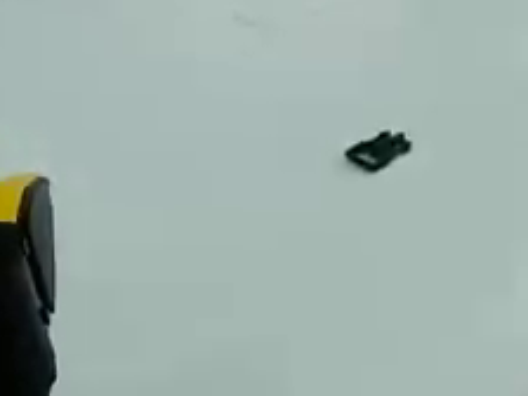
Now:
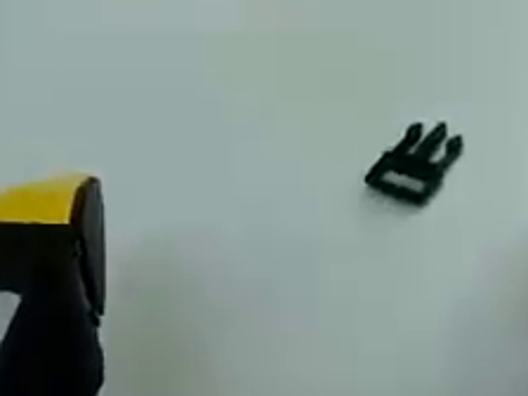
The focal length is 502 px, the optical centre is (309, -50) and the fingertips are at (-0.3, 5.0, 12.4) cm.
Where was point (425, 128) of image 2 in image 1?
[390, 134]
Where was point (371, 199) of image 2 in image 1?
[347, 167]
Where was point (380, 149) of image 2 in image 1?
[357, 140]
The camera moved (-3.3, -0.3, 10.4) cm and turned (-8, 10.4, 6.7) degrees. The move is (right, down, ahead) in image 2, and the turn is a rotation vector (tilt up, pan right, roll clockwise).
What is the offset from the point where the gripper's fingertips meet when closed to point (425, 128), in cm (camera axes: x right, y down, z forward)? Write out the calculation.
In image 1: (390, 134)
Lens distortion: significant, but it mostly cancels in the depth
Without the rotation = (390, 134) rotated by (8, -10.4, -6.7) degrees = (313, 51)
Disparity in x = 313 - 425 = -112 px
Pixels from centre = 313 - 309 = 4 px
Depth = (focal length · move right - pixels from centre · move ahead) / disparity = (502 · (-3.3) - 4 · 10.4) / (-112) = (-1656.6 - 41.6) / (-112) = -1698.2 / (-112) = 15.2 cm
Right of the camera ≈ 3.8 cm
Down from the camera ≈ 5.7 cm
From the fingertips = (right, down, depth) - fingertips = (3.8, 5.7, 15.2) - (-0.3, 5.0, 12.4) = (4.1, 0.7, 2.8) cm
Between the fingers? no
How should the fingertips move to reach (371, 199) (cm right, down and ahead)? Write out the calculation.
In image 1: (347, 167)
Lens distortion: significant, but it mostly cancels in the depth
Without the rotation = (347, 167) rotated by (8, -10.4, -6.7) degrees = (276, 87)
Disparity in y = 87 - 199 = -112 px
Pixels from centre = 87 - (-50) = 137 px
Depth = (focal length · move down - pixels from centre · move ahead) / disparity = (502 · (-0.3) - 137 · 10.4) / (-112) = (-150.6 - 1424.8) / (-112) = -1575.4 / (-112) = 14.1 cm
Right of the camera ≈ 1.9 cm
Down from the camera ≈ 7.7 cm
From the fingertips = (right, down, depth) - fingertips = (1.9, 7.7, 14.1) - (-0.3, 5.0, 12.4) = (2.2, 2.7, 1.7) cm
Between the fingers? no
